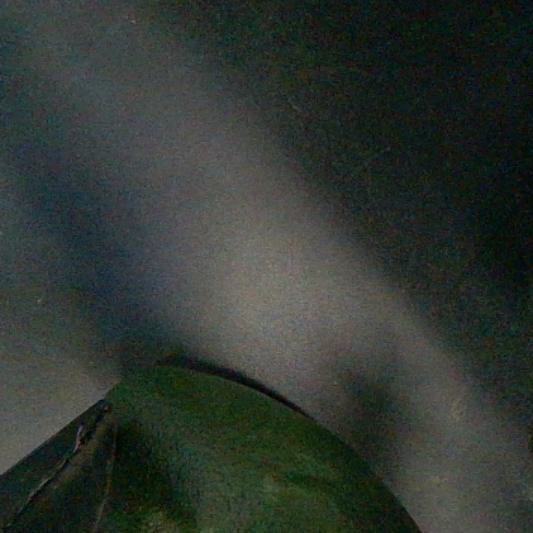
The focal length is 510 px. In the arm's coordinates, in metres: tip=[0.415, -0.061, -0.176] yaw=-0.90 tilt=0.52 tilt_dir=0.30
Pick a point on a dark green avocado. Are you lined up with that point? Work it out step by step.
Dark green avocado: pixel (255, 508)
Where the gripper would land: (291, 397)
Error right in the image ≈ -0.014 m
Error up in the image ≈ -0.010 m
Image right, in the arm's axes = (cos(yaw), sin(yaw)) = (cos(-0.90), sin(-0.90)) = (0.622, -0.783)
Image up, in the arm's axes = (-sin(yaw), cos(yaw)) = (0.783, 0.622)
Move = error right × image right + error up × image up = -0.014 × (0.622, -0.783) + (-0.010) × (0.783, 0.622) = (-0.017, 0.005) m
Goal = tip + move = (0.415, -0.061) + (-0.017, 0.005) = (0.398, -0.056) m
Length of the move = √((-0.017)² + 0.005²) = 0.018 m
Lined up (within 0.02 m)? 0.018 < 0.02, so yes
